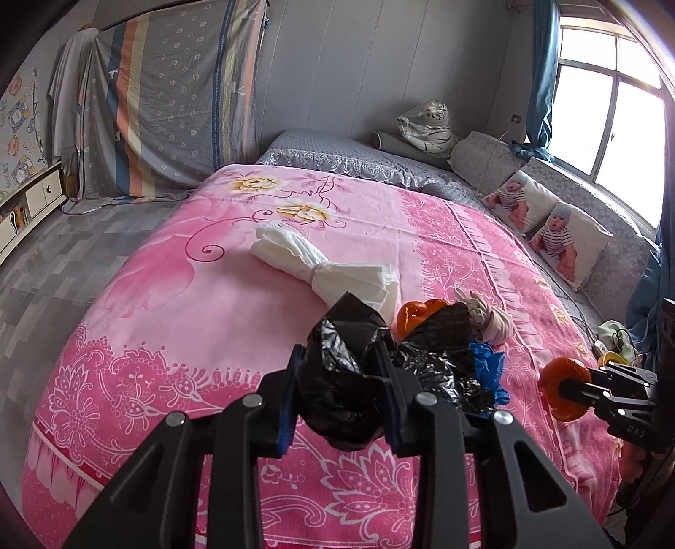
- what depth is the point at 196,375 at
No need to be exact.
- The estimated depth of the point at 196,375 from the camera is 17 cm.
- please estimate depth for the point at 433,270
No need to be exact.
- The distance between the lens and the point at 433,270 is 34 cm.
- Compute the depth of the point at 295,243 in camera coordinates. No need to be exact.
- The depth of the point at 295,243 is 26 cm.
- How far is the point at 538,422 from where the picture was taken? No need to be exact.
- Measured from the camera, the point at 538,422 is 17 cm away.
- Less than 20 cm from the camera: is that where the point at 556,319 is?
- No.
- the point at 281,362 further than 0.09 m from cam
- Yes.
